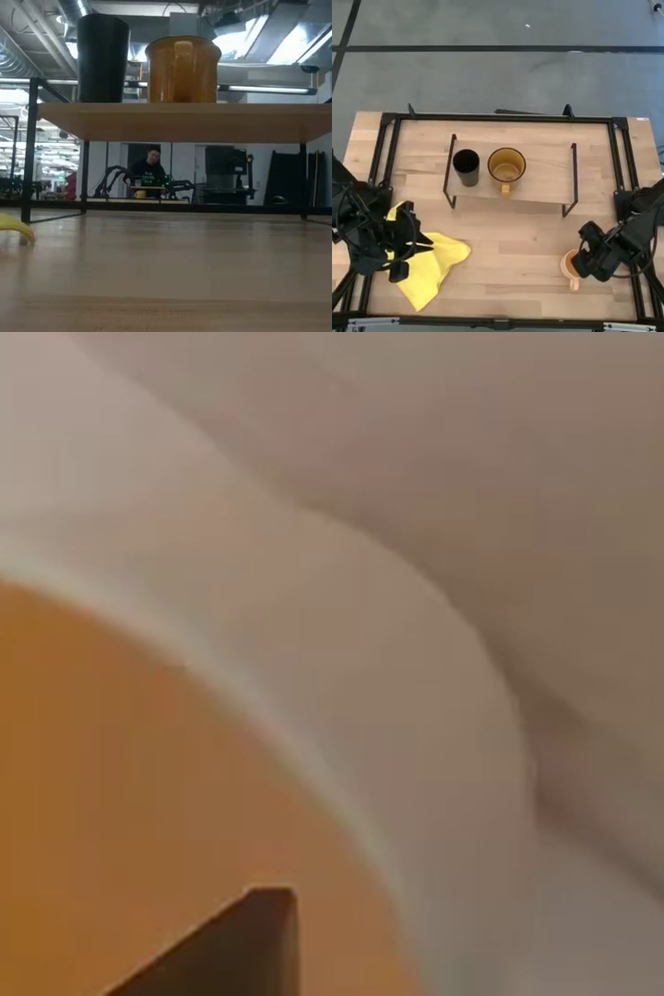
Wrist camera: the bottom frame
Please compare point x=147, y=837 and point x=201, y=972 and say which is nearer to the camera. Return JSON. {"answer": "point x=201, y=972"}
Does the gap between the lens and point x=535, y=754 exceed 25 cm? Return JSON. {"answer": false}
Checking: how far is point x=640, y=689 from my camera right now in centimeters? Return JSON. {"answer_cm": 16.6}
